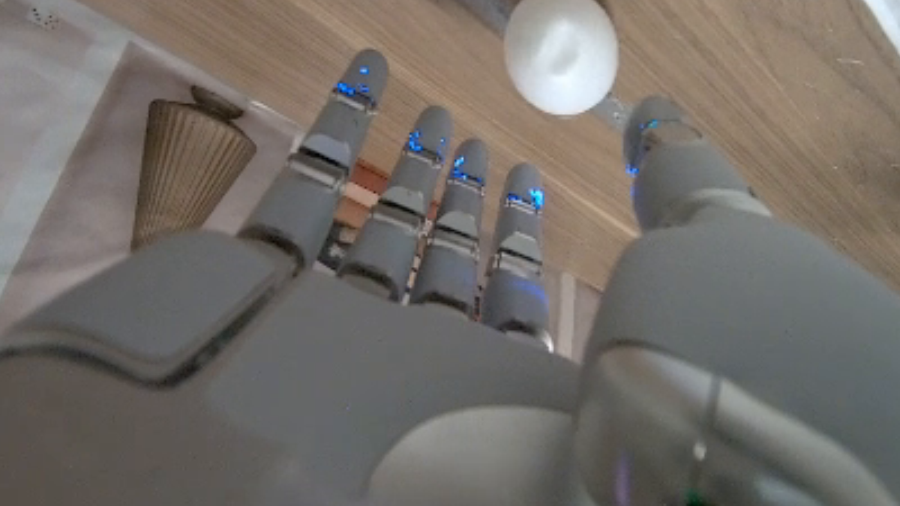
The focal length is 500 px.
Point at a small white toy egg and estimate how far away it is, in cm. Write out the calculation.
Pixel: (561, 52)
Edge pixels: (505, 50), (619, 50)
Size in the image = 619 − 505 = 114 px
Actual size ≈ 4.3 cm
Distance = focal length × actual size ÷ size in the image = 500 × 4.3 ÷ 114 = 18.9 cm
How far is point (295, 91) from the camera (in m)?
0.370
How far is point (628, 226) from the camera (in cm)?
41.9
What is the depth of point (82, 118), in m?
0.346
